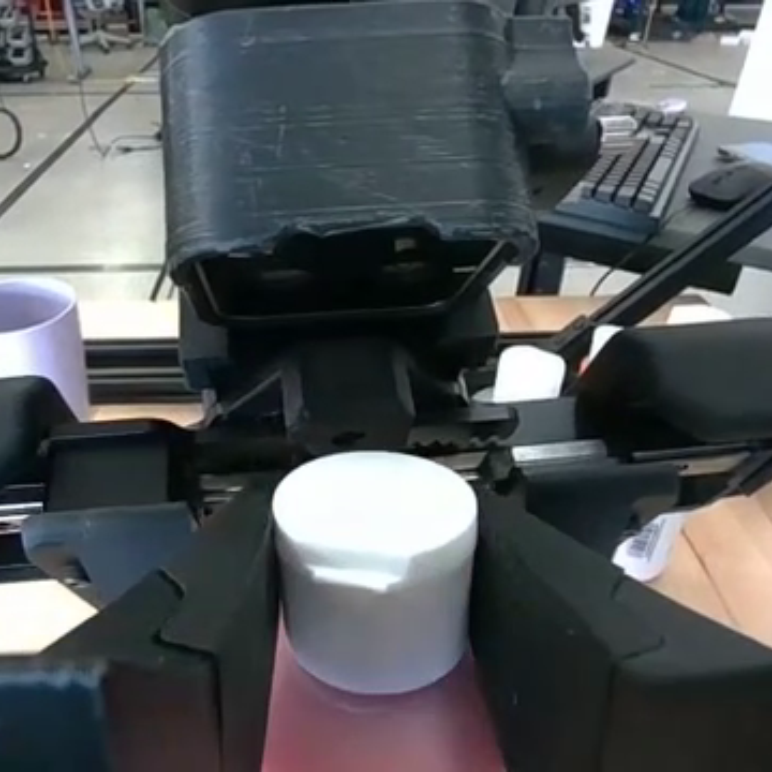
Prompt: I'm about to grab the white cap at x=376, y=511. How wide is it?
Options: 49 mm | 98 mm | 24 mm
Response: 24 mm

